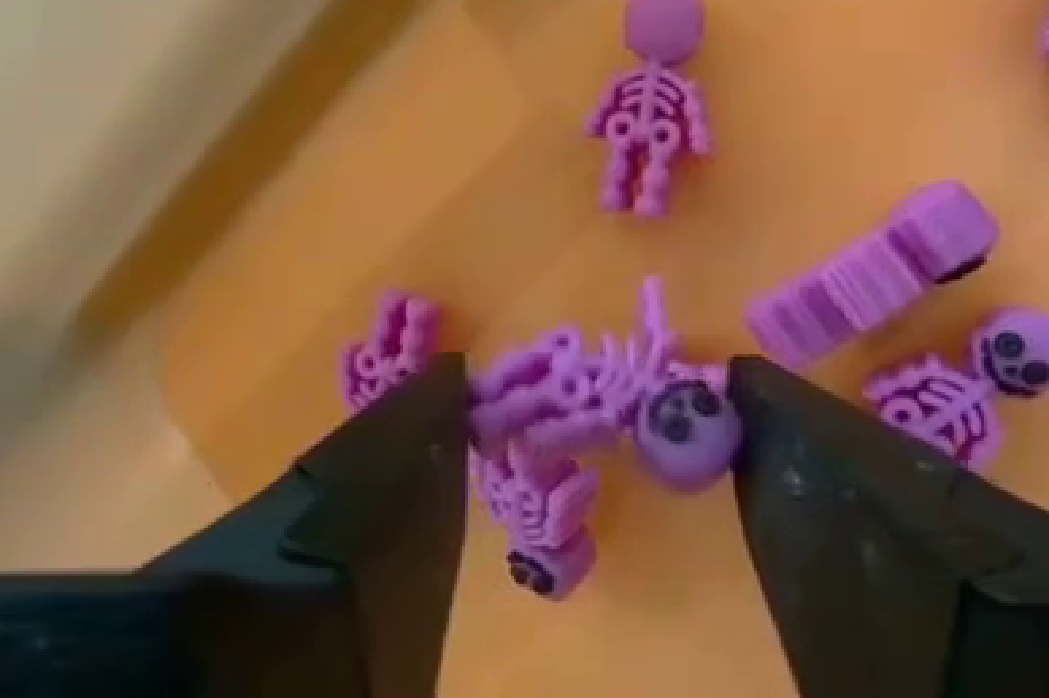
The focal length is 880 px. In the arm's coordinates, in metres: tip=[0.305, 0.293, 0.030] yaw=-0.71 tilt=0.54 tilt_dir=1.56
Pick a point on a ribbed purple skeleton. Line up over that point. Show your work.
Ribbed purple skeleton: at (582, 396)
Spot straight below the gripper: (622, 385)
Offset right in the image ≈ -0.005 m
Offset up in the image ≈ -0.002 m
Image right, in the arm's axes = (cos(yaw), sin(yaw)) = (cos(-0.71), sin(-0.71)) = (0.758, -0.652)
Image up, in the arm's axes = (-sin(yaw), cos(yaw)) = (0.652, 0.758)
Move = offset right · image right + offset up · image up = -0.005 · (0.758, -0.652) + (-0.002) · (0.652, 0.758) = (-0.005, 0.002) m
New position = tip + move = (0.305, 0.293) + (-0.005, 0.002) = (0.300, 0.295) m
Length of the move = √((-0.005)² + 0.002²) = 0.005 m
Lined up before the move (within 0.02 m)? 0.005 < 0.02, so yes
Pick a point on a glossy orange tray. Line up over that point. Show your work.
Glossy orange tray: at (1, 261)
Spot straight below the gripper: (622, 385)
Offset right in the image ≈ -0.099 m
Offset up in the image ≈ 0.018 m
Image right, in the arm's axes = (cos(yaw), sin(yaw)) = (cos(-0.71), sin(-0.71)) = (0.758, -0.652)
Image up, in the arm's axes = (-sin(yaw), cos(yaw)) = (0.652, 0.758)
Move = offset right · image right + offset up · image up = -0.099 · (0.758, -0.652) + 0.018 · (0.652, 0.758) = (-0.063, 0.078) m
New position = tip + move = (0.305, 0.293) + (-0.063, 0.078) = (0.242, 0.371) m
Length of the move = √((-0.063)² + 0.078²) = 0.100 m
Lined up before the move (within 0.02 m)? 0.100 ≥ 0.02, so no
